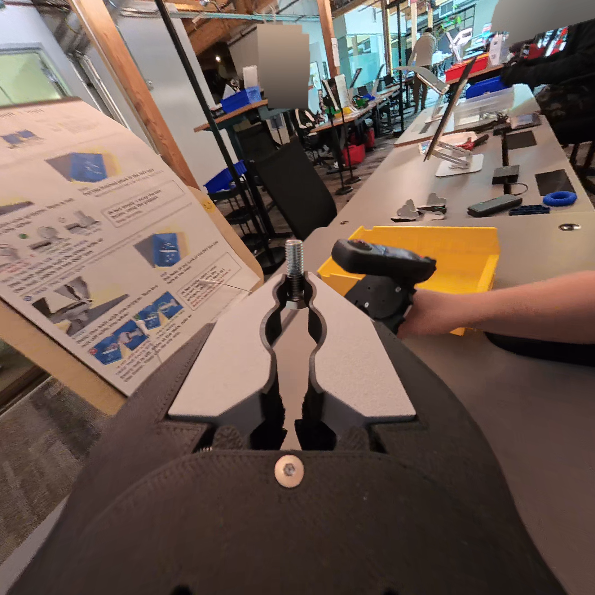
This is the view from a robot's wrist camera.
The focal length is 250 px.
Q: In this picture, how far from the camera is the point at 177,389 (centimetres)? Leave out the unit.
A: 7.1
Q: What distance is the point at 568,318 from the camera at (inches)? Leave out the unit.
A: 12.0
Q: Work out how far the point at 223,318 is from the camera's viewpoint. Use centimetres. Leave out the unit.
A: 9.8
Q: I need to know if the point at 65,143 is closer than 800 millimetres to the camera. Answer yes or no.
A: yes
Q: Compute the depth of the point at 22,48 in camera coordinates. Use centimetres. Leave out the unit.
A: 255.7
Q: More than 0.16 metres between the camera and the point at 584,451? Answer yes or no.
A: yes
